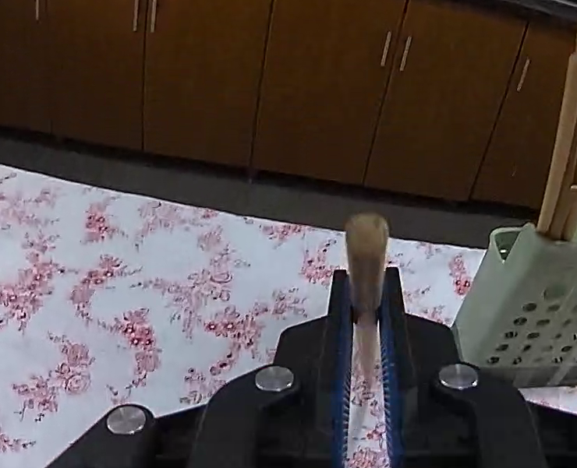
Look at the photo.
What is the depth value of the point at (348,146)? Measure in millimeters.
1514 mm

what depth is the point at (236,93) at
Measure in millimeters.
1435 mm

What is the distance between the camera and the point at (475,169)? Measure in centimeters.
152.3 cm

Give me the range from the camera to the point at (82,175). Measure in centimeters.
153.1 cm

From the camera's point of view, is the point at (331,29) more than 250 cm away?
no

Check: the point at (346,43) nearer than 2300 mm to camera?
yes

